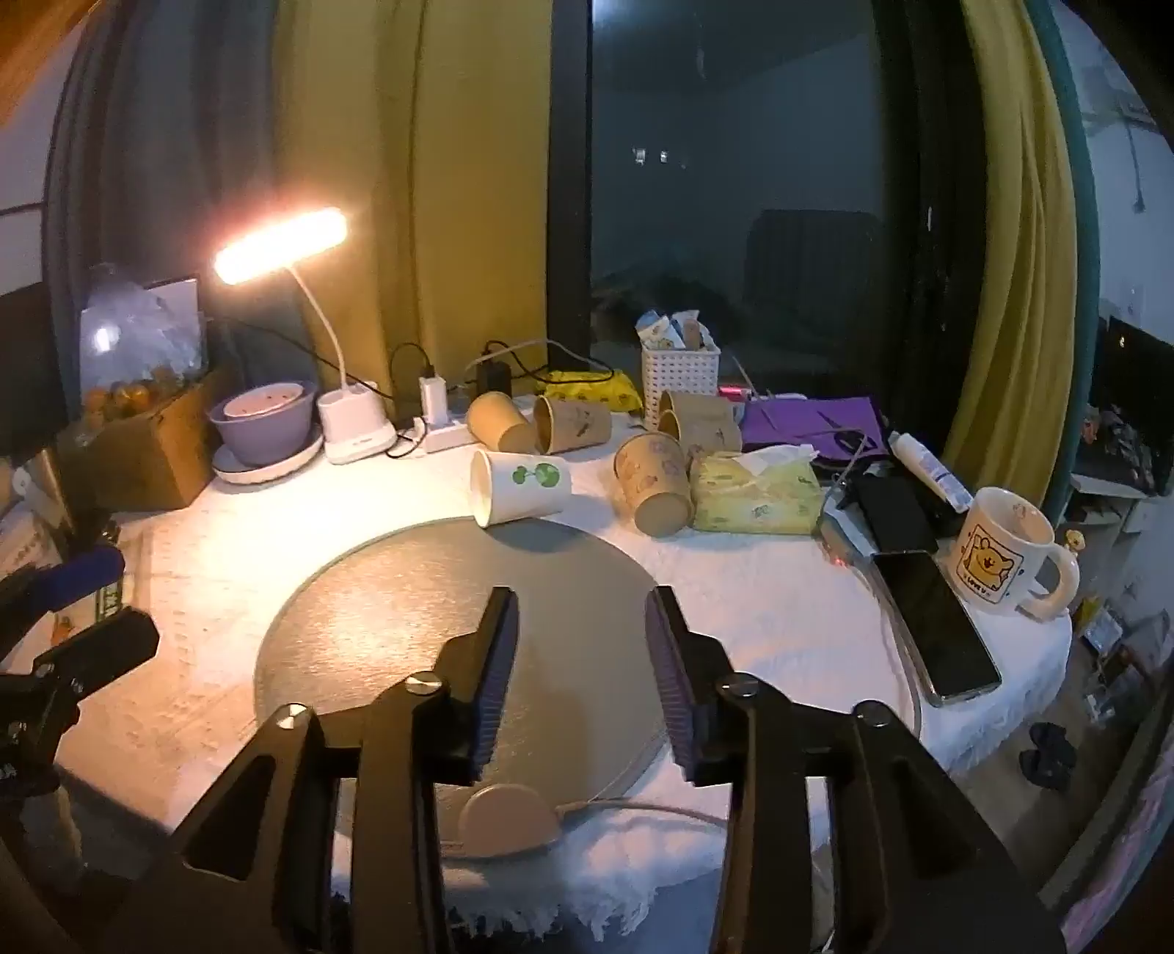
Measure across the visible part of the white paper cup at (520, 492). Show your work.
True size ≈ 5.9 cm
Edge pixels: (520, 454), (520, 518)
Apparent size = 518 − 454 = 64 px
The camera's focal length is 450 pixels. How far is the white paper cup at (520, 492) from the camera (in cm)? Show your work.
Distance from the camera = focal length × true size / apparent size = 450 × 5.9 / 64 = 41.5 cm
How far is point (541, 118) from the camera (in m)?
0.426
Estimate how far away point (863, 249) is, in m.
0.782
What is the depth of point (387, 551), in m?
0.384
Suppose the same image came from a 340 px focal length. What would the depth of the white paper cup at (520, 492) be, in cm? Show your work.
Distance from the camera = focal length × true size / apparent size = 340 × 5.9 / 64 = 31.3 cm
